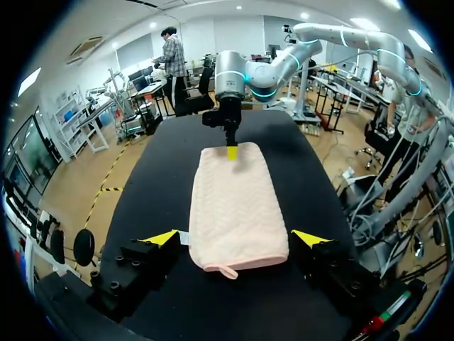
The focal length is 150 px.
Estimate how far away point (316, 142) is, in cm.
166.1
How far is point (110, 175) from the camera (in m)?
1.514
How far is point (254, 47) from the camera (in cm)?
315.7
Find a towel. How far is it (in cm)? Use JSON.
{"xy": [238, 199], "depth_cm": 32.9}
